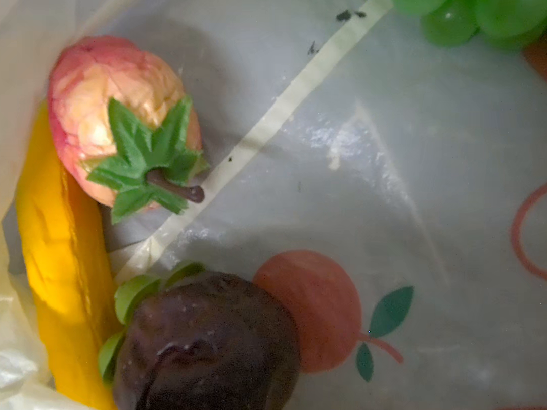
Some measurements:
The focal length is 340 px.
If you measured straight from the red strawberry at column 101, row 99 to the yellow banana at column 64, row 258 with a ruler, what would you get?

0.056 meters

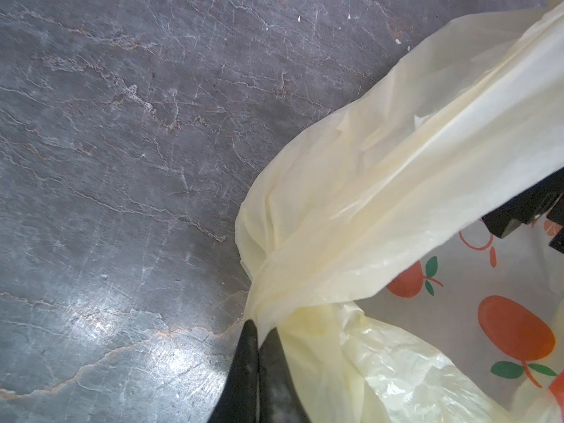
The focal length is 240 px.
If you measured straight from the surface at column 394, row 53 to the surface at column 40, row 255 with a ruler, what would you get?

0.322 meters

